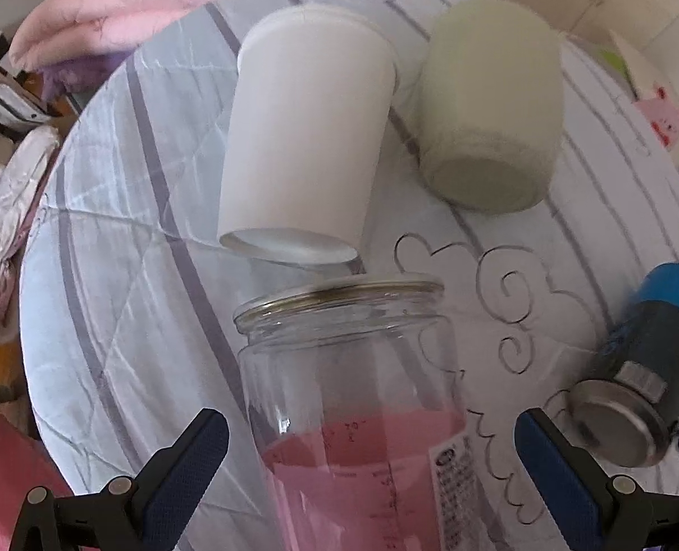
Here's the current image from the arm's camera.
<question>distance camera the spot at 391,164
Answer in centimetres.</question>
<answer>16.7</answer>
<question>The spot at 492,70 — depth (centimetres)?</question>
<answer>12.0</answer>
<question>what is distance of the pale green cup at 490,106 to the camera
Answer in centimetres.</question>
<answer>11.8</answer>
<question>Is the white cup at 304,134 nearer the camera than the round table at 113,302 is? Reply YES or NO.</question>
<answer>YES</answer>
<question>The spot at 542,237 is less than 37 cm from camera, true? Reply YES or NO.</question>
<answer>YES</answer>
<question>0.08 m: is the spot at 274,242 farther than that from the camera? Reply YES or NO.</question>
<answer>YES</answer>
